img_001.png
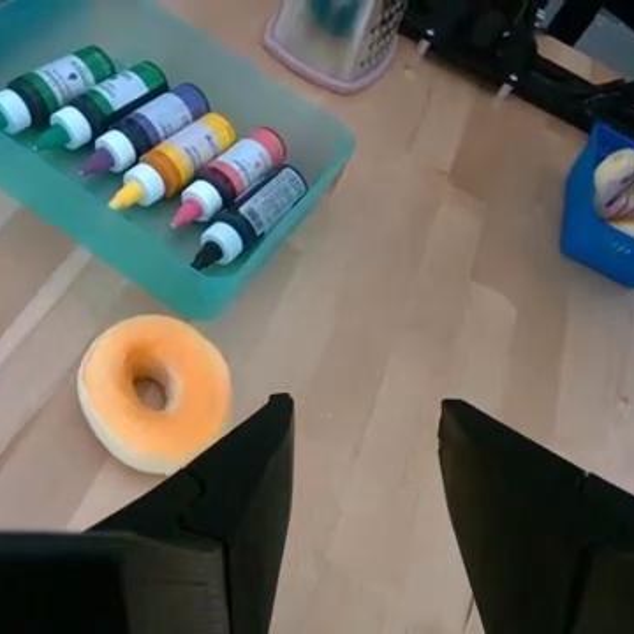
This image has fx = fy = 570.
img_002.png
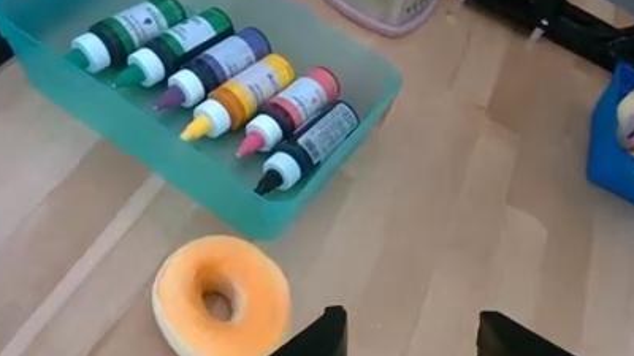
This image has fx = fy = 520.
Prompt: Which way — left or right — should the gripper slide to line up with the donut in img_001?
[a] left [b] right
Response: a

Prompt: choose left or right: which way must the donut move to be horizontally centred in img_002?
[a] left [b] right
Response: b

